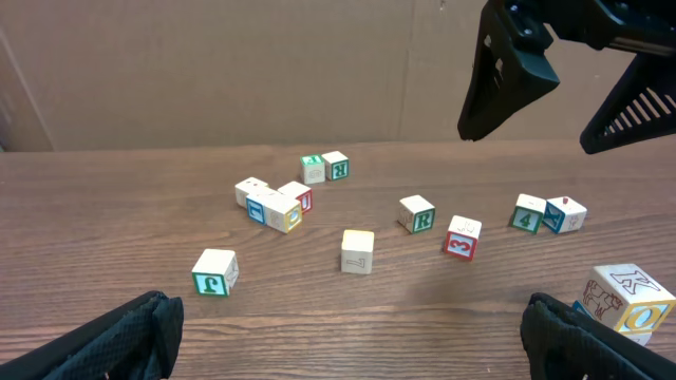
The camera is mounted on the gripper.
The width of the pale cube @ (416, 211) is forty-two millimetres.
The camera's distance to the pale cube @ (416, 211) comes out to three hundred eighty-one millimetres.
